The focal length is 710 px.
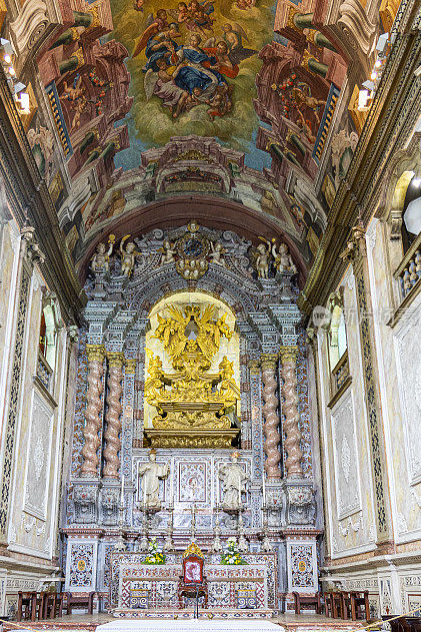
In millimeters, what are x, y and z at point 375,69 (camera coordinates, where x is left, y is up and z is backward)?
(-2446, 3662, -10515)

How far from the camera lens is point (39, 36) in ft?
36.4

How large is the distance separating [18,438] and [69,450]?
4.79 m

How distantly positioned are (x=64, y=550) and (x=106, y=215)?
7977mm

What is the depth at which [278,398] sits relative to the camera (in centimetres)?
1722

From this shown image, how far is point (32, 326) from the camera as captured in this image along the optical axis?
12867 millimetres

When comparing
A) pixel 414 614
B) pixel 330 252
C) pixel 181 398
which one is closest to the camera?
pixel 414 614

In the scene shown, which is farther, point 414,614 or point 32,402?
point 32,402

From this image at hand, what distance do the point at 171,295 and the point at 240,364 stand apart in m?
2.61

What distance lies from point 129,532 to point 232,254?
7.54 m

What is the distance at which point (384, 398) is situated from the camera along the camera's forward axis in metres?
10.9

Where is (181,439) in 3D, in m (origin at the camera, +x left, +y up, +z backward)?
(0.69, -2.95, -16.86)

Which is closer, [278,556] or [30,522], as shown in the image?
[30,522]

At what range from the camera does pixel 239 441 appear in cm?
1731

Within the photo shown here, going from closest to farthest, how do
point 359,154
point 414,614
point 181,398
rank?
point 414,614 → point 359,154 → point 181,398

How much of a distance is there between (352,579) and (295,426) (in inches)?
169

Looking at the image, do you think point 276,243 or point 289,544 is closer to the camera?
point 289,544

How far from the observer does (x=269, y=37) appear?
12945 mm

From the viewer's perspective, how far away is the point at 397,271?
406 inches

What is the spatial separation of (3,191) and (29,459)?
15.8 ft

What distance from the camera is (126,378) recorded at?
694 inches

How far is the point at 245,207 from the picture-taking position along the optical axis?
721 inches

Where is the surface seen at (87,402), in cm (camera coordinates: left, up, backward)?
(293, -207, -1683)
